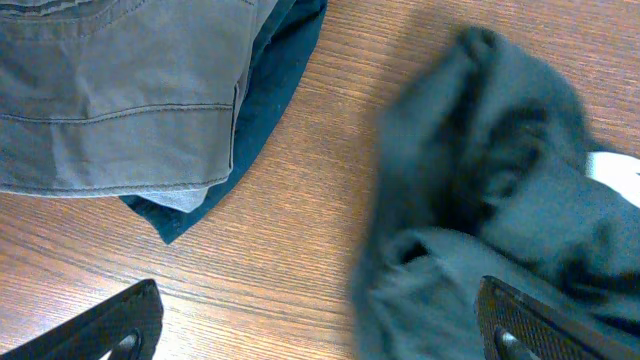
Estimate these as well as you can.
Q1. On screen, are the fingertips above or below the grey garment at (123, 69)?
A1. In the shot, the fingertips are below the grey garment at (123, 69).

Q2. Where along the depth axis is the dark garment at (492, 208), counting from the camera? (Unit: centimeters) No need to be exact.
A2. The depth is 21 cm.

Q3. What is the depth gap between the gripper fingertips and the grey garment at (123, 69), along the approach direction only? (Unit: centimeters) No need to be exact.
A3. Around 8 cm forward.

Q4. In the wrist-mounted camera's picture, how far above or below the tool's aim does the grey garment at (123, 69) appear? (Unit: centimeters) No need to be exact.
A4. The grey garment at (123, 69) is 5 cm up.

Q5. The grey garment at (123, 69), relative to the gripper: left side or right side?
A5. Left, no doubt.

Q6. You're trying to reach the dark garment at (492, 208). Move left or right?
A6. Right, no doubt.

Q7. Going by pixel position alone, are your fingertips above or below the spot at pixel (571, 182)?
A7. In the photo, the fingertips are below the spot at pixel (571, 182).

